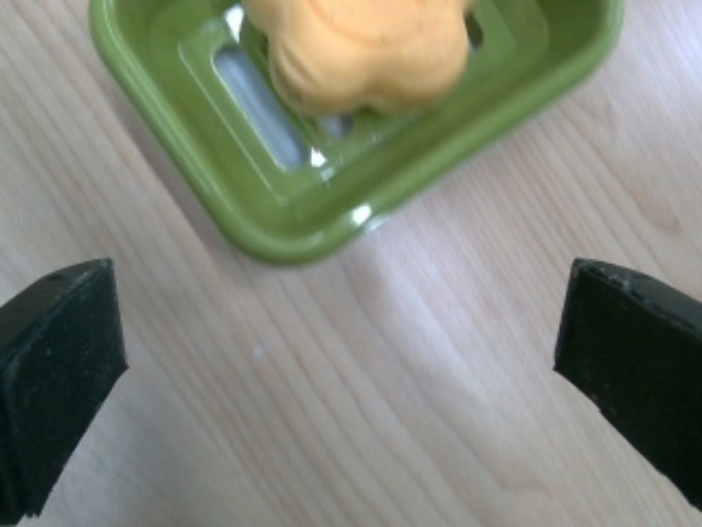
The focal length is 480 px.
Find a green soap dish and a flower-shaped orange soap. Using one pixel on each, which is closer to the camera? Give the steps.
Green soap dish: pixel (295, 178), depth ≈ 14.8 cm
Flower-shaped orange soap: pixel (374, 53), depth ≈ 11.4 cm
Compare the depths: 11.4 < 14.8
Closer: flower-shaped orange soap
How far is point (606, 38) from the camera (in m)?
0.121
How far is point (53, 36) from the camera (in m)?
0.144
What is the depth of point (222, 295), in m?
0.154
